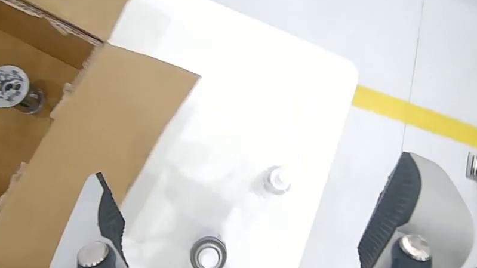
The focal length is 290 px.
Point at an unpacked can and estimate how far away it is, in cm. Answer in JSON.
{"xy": [209, 253], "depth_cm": 42.2}
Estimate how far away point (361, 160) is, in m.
1.081
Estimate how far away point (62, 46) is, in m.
0.365
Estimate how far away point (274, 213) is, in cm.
45.0
